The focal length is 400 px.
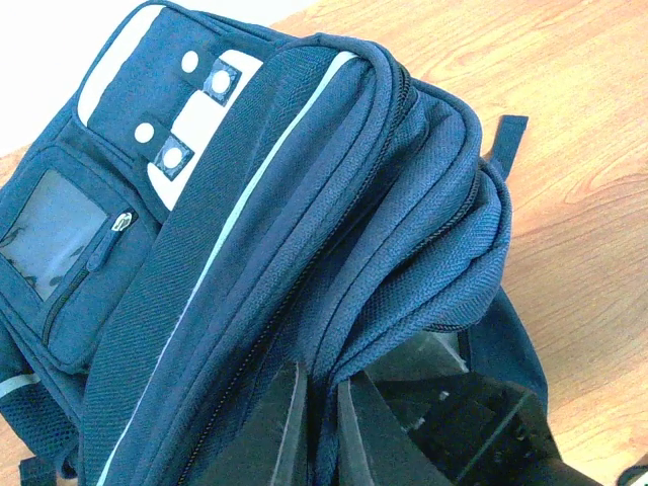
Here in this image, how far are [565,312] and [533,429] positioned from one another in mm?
182

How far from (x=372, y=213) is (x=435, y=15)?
0.474 m

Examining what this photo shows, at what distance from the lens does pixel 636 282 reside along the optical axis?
32.4 centimetres

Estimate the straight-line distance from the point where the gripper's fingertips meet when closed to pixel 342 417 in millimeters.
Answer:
25

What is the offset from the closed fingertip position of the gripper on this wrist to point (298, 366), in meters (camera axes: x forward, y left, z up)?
(-0.006, 0.006, 0.007)

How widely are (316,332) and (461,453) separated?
116 millimetres

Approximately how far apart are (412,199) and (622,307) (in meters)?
0.322

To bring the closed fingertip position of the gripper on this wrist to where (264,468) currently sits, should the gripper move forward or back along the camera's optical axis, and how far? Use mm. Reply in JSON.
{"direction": "back", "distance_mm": 42}

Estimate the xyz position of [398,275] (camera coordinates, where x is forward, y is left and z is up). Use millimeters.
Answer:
(97, -19, -8)

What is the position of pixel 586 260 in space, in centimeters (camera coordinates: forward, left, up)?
(33.7, -22.9, -1.3)

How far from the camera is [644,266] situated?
328mm

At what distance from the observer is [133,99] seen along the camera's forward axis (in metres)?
0.308

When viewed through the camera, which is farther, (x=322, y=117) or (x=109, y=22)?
(x=109, y=22)

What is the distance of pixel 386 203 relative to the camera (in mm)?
98

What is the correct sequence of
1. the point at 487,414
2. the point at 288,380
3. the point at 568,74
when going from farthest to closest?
the point at 568,74 > the point at 487,414 > the point at 288,380

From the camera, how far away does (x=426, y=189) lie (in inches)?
3.76

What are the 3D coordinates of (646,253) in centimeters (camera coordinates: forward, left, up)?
(33.2, -27.7, -0.7)

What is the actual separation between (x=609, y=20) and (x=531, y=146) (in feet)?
0.634

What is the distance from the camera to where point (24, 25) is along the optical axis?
386mm

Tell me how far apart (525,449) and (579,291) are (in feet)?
0.668

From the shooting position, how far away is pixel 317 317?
0.095 meters

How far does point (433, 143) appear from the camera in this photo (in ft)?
0.327

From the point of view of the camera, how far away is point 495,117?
406 millimetres

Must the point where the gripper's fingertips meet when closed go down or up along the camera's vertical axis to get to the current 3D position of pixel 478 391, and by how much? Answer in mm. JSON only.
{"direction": "down", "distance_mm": 36}

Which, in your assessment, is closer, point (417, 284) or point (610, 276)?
point (417, 284)

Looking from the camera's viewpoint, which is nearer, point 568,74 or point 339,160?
point 339,160

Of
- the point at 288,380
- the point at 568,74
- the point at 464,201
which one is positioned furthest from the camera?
the point at 568,74
